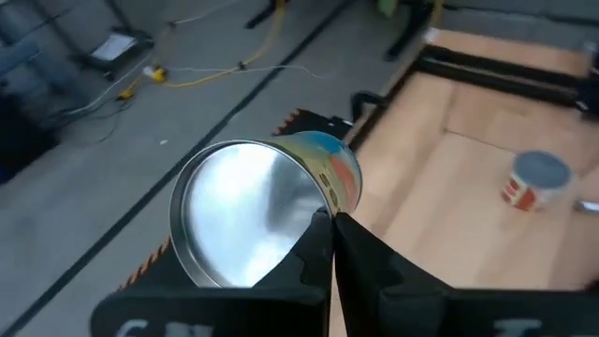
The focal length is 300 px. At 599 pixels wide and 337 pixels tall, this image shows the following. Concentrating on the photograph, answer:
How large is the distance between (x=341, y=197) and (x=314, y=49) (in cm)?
261.0

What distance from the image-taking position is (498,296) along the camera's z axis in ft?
0.115

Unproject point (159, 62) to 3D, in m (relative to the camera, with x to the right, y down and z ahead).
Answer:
(-1.349, -1.036, 2.846)

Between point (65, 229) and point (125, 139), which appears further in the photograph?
point (125, 139)

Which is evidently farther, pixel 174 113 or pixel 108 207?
pixel 174 113

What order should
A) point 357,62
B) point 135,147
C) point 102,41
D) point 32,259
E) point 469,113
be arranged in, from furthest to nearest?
point 102,41
point 357,62
point 135,147
point 32,259
point 469,113

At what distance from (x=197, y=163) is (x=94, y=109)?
299.7 cm

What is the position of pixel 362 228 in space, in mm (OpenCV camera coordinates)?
(18, 17, 91)

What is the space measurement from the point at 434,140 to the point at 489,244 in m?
0.235

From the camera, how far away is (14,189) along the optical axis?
82.24 inches

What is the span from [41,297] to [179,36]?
256.0cm

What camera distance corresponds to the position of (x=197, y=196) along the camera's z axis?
13.5 cm

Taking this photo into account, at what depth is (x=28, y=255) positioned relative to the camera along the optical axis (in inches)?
67.74

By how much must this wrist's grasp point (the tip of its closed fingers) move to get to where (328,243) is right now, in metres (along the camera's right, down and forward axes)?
(-0.003, 0.000, -0.030)

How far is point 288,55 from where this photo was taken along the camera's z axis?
8.276 ft

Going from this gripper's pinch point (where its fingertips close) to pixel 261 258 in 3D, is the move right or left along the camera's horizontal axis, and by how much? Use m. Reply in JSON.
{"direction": "left", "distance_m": 0.028}

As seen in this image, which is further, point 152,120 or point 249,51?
point 249,51

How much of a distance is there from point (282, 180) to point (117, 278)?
175.4cm

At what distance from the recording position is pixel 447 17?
6.710 ft

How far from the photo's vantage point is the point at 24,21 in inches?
102.22

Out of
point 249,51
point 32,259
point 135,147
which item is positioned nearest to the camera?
point 32,259

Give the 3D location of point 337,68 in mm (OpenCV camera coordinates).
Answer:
(266, -779, 2289)

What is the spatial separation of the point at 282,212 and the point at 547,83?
707mm

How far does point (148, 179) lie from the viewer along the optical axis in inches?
75.62

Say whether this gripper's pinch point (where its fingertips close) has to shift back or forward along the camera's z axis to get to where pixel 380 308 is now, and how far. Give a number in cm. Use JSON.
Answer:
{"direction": "back", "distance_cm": 5.2}

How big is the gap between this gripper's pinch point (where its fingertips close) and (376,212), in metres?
0.425

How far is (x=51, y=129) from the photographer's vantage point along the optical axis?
2.469m
